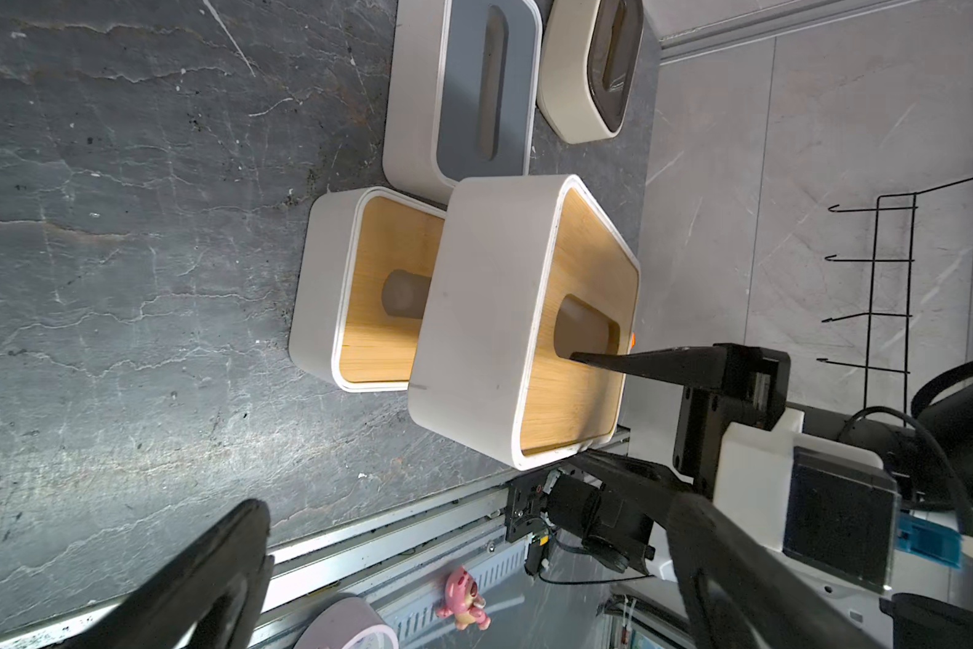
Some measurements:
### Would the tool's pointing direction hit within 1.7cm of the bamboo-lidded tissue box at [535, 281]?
no

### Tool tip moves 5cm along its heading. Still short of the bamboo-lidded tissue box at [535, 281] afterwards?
yes

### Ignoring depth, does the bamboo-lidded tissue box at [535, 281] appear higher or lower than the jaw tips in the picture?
higher

